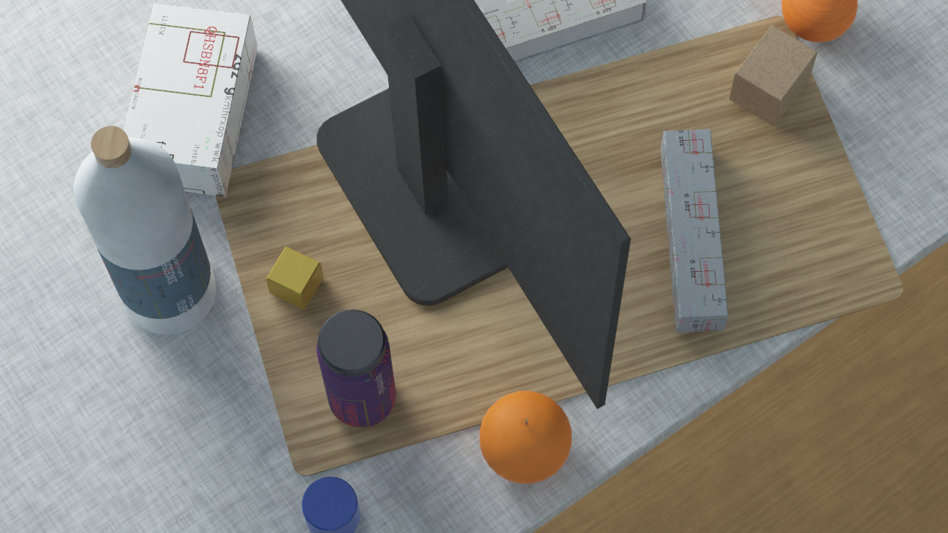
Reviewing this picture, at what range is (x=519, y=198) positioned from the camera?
1602 mm

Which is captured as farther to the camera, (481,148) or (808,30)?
(808,30)

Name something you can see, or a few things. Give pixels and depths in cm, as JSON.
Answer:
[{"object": "cube", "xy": [295, 277], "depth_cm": 181.2}]

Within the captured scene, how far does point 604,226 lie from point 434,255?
46.4 centimetres

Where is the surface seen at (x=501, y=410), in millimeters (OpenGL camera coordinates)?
(24, -126, -1730)

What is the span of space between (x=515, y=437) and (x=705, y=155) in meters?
0.342

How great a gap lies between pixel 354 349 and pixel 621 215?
0.339 meters

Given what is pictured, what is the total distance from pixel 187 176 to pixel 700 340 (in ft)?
1.650

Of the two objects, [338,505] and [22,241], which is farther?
[22,241]

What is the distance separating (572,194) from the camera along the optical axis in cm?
144.5

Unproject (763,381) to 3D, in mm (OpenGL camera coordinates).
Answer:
(388, -154, -2647)

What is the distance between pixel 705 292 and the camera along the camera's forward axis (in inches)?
70.95

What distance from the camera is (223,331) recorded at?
6.023ft

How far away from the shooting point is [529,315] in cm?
183.6

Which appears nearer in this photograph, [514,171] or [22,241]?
[514,171]

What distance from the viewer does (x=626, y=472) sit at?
8.528 feet

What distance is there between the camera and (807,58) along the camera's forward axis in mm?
1877

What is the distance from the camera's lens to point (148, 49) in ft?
6.163
